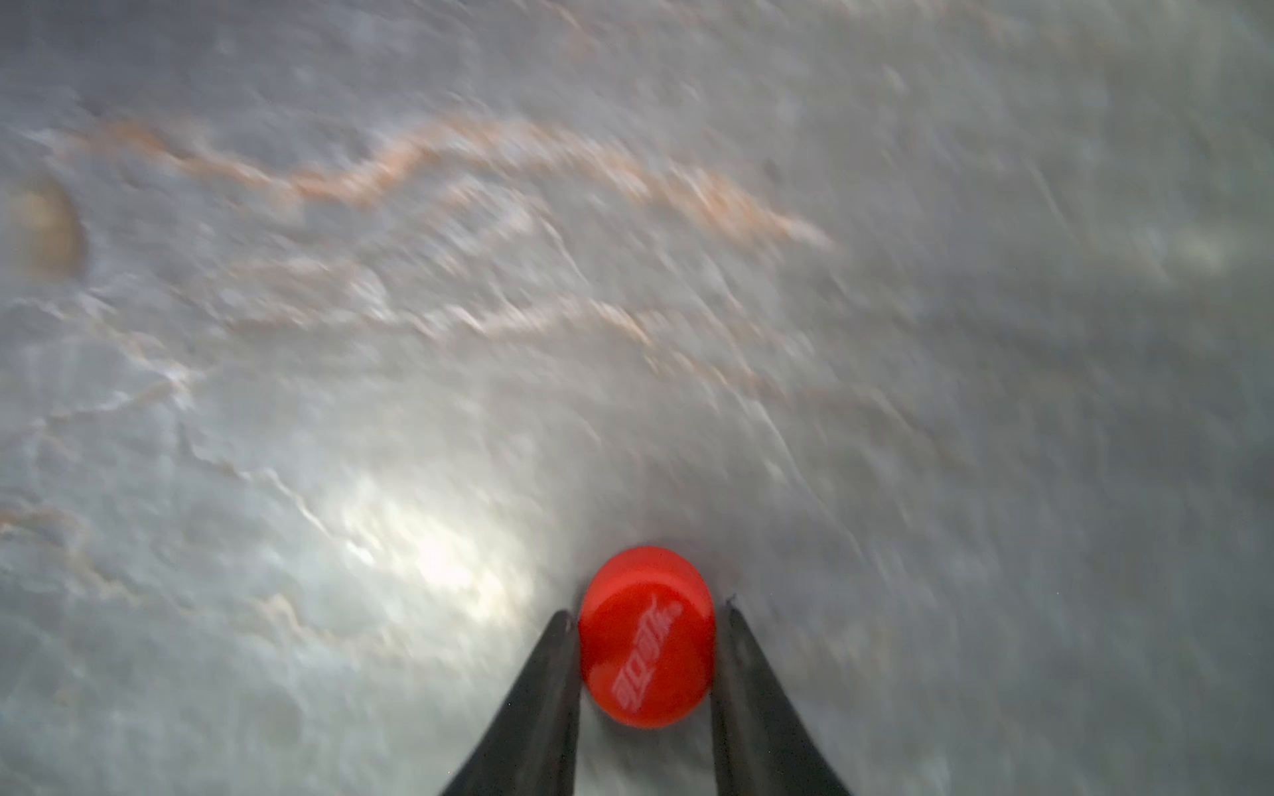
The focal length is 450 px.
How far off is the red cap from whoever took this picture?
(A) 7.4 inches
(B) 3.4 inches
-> B
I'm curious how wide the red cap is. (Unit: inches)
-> 1.0 inches
